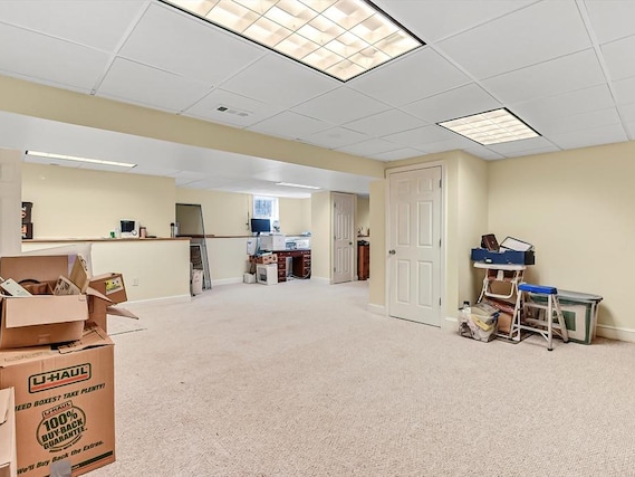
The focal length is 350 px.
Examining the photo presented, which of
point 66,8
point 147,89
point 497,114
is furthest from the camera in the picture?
point 497,114

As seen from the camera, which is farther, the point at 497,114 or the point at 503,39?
the point at 497,114

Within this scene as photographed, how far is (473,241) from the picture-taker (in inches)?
192

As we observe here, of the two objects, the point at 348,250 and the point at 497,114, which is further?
the point at 348,250

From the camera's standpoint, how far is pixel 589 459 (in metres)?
2.01

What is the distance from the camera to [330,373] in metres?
3.16

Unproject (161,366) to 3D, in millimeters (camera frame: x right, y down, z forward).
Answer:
(-1490, 1220, 3270)

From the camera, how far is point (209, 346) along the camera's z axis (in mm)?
3850

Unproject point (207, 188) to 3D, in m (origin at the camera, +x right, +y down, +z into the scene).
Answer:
(-2.51, -1.14, 7.82)

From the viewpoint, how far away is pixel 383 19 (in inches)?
70.9

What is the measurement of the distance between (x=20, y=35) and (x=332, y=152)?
3204 millimetres

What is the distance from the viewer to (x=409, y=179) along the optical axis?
5054 millimetres

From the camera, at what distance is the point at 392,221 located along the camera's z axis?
17.2 ft

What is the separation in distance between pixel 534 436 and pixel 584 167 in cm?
363

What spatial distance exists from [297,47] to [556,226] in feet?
13.9

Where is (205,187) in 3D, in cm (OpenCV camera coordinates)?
(-248, -114, 763)

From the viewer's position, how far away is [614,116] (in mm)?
3239

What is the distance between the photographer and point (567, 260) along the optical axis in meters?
4.55

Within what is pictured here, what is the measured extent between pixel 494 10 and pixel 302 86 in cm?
128

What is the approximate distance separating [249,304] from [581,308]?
15.5 ft

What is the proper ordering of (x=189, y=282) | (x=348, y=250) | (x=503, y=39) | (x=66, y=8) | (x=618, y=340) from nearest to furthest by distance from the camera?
(x=66, y=8) → (x=503, y=39) → (x=618, y=340) → (x=189, y=282) → (x=348, y=250)

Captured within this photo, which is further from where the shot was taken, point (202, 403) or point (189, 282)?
point (189, 282)

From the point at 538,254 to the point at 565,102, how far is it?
2.50 metres
